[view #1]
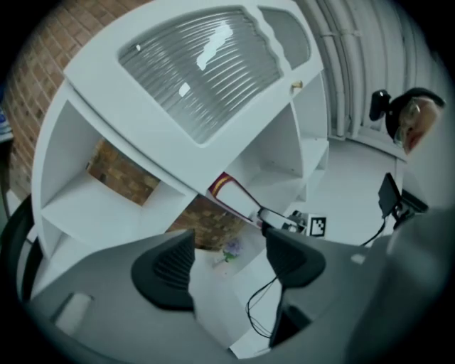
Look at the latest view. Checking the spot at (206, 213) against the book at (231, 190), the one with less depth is the book at (231, 190).
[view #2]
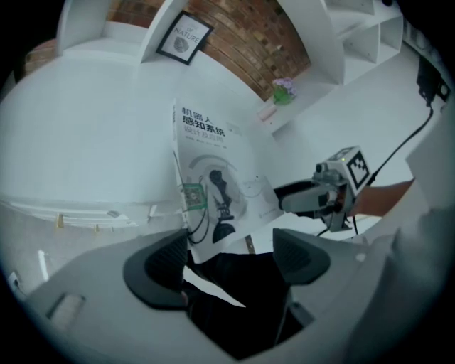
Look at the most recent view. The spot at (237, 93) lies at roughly 522 millimeters from the camera.
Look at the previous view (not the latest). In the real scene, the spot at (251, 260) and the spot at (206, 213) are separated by 469 millimeters, point to point.
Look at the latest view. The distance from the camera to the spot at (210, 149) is 170 millimeters.
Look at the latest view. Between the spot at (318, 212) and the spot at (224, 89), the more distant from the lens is the spot at (224, 89).
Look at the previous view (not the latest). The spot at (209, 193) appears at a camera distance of 216 millimeters.
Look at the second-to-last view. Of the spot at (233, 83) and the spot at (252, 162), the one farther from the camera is the spot at (252, 162).
